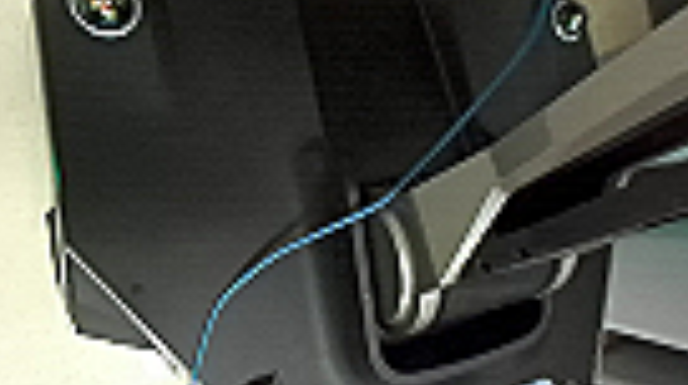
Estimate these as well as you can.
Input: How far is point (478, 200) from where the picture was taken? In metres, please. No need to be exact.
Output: 0.33
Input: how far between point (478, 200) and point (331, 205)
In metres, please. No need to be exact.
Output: 0.13
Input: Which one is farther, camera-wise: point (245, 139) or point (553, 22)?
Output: point (553, 22)
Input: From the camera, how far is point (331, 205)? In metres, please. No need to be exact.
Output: 0.41
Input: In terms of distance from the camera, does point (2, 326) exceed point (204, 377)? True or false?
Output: true
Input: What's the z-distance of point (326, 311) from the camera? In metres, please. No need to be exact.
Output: 0.39
